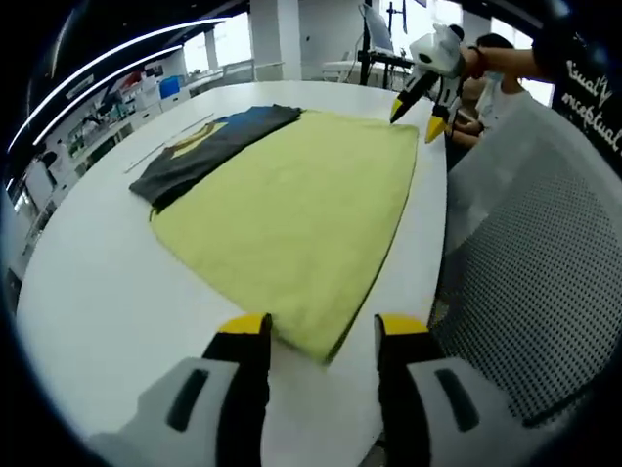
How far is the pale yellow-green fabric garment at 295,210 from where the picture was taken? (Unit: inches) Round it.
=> 8 inches
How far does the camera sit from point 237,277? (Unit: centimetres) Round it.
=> 15 centimetres
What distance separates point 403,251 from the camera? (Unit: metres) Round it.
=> 0.16 metres
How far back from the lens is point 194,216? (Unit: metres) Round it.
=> 0.20 metres
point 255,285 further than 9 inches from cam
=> No
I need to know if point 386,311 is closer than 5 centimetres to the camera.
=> No
